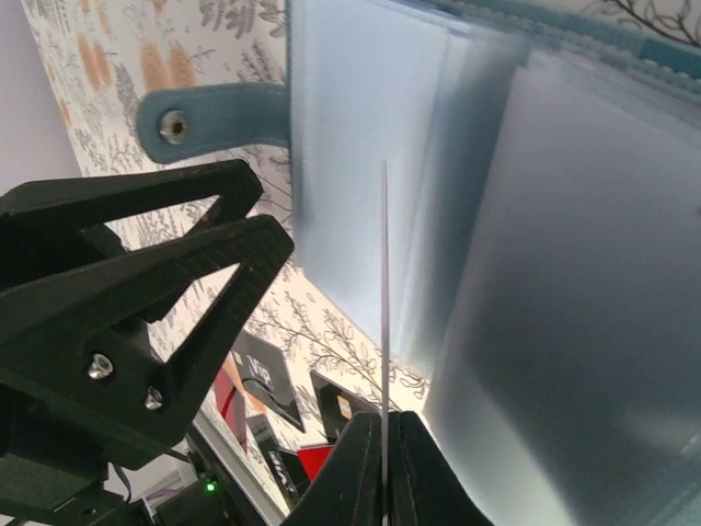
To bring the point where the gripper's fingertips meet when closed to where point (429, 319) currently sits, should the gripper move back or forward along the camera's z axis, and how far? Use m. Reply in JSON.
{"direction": "forward", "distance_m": 0.024}

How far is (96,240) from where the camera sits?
0.555 ft

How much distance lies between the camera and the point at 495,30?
83mm

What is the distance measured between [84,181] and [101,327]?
6.3cm

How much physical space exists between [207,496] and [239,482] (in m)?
0.046

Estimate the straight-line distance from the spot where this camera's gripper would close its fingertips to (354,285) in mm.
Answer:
57

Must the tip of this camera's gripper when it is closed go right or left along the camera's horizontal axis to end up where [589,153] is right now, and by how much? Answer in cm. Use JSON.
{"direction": "right", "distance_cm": 2.4}

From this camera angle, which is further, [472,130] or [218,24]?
[218,24]

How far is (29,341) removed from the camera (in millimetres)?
116

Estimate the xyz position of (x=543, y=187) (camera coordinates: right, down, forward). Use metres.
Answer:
(0.029, -0.011, 0.070)

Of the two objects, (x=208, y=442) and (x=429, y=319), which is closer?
(x=429, y=319)

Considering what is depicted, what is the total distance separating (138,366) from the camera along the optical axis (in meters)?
0.147

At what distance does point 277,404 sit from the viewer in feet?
0.937

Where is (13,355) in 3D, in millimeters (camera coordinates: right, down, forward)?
(-78, 22, 114)

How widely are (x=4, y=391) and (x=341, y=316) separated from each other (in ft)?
0.347

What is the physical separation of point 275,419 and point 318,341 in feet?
0.373

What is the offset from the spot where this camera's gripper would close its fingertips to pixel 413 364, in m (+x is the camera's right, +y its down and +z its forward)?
(0.009, -0.007, 0.035)

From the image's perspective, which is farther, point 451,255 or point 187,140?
point 187,140

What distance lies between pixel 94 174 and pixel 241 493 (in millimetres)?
351

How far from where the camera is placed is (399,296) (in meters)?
0.123

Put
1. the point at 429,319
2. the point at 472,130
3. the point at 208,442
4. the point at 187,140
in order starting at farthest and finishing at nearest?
the point at 208,442, the point at 187,140, the point at 429,319, the point at 472,130

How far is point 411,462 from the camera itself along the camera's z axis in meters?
0.069

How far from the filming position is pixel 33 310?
119 mm

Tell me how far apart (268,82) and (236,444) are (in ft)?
1.116

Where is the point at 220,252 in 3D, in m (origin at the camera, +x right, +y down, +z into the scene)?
(-0.037, -0.003, 0.139)

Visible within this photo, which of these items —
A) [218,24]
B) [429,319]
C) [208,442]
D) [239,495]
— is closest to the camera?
[429,319]

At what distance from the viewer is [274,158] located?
0.186 metres
